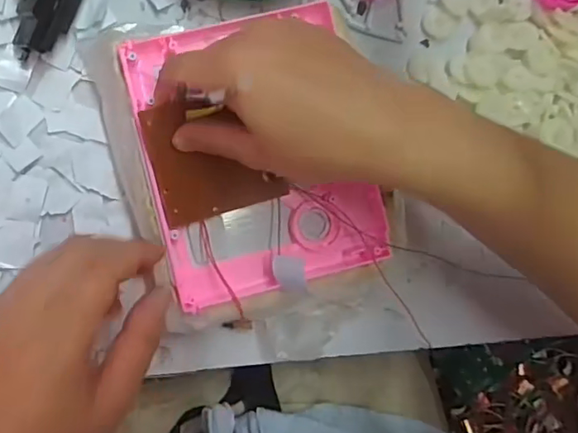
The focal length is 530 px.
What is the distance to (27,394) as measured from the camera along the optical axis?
21.5 centimetres

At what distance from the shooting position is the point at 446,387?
786 mm

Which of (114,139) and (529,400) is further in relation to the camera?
(529,400)

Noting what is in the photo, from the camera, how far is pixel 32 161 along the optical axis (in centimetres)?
31.9

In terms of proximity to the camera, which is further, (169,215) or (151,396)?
(151,396)

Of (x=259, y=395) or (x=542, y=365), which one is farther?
(x=542, y=365)

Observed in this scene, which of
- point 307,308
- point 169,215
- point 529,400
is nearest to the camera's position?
point 169,215

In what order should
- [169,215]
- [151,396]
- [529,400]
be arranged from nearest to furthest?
[169,215], [151,396], [529,400]

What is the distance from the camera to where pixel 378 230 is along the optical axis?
0.33 metres

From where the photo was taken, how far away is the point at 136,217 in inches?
12.38

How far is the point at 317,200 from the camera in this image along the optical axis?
337mm

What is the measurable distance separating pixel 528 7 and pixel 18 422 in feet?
1.35

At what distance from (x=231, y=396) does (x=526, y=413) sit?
541mm

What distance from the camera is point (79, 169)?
1.070 ft

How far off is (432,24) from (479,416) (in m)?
0.59

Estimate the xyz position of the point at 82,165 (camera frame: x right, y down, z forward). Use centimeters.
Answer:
(-13.5, -3.3, 32.7)

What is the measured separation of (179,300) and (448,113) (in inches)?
6.95

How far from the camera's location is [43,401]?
8.58 inches

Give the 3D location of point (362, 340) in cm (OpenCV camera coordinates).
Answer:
(4.8, 8.3, 38.4)

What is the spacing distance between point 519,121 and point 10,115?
13.59 inches

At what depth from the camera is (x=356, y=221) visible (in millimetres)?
337

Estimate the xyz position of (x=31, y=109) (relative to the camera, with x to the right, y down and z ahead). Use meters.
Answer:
(-0.167, -0.069, 0.320)

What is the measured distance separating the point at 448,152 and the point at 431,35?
0.593 ft
